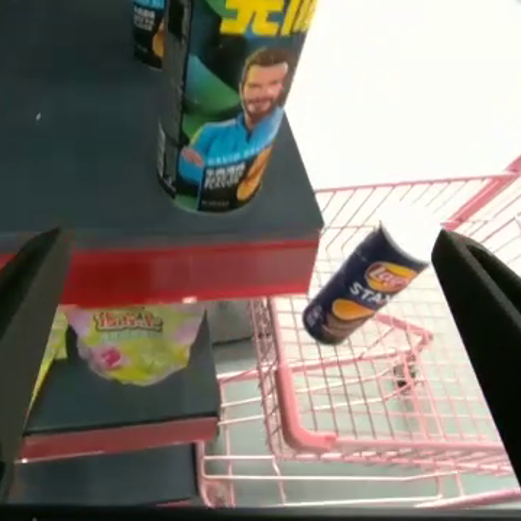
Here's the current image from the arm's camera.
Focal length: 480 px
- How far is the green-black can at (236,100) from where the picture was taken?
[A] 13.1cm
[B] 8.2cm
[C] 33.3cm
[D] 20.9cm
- D
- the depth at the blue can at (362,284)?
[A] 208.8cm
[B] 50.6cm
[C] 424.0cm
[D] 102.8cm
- B
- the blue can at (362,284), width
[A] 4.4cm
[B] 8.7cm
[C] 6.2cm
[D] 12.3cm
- C
